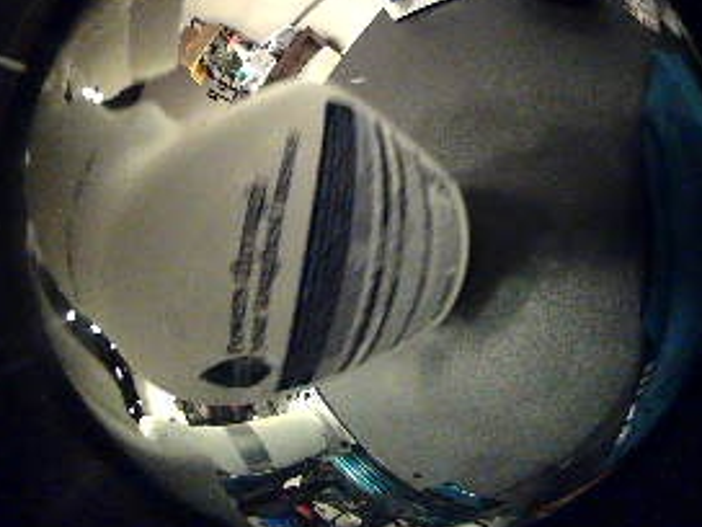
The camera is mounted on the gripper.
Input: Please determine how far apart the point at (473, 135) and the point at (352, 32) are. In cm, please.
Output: 114.2
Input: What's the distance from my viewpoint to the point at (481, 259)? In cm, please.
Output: 11.5
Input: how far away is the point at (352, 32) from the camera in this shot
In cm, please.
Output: 53.0
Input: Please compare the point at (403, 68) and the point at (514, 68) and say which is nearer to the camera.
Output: point at (514, 68)
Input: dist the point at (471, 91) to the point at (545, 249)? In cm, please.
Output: 15.4
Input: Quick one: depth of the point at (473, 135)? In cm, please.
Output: 11.3
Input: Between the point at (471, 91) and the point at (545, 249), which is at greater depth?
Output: point at (471, 91)
